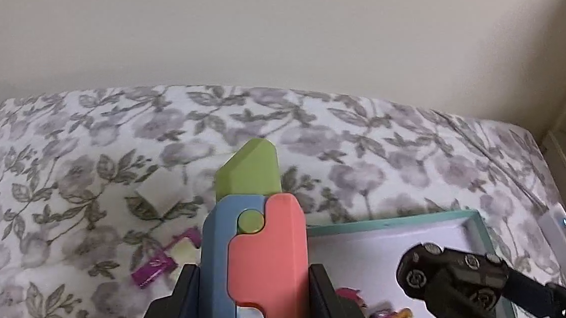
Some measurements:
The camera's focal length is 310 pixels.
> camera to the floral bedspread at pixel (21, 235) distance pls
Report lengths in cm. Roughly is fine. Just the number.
31
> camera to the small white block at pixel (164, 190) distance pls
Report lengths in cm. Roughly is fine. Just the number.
35
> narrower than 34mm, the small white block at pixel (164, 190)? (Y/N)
N
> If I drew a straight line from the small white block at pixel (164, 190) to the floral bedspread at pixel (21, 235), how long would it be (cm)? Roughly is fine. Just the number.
21
